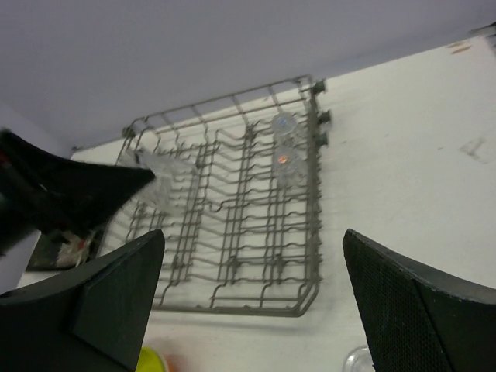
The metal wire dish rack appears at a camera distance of 555 mm.
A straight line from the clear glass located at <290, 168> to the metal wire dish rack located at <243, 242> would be 161 mm long.
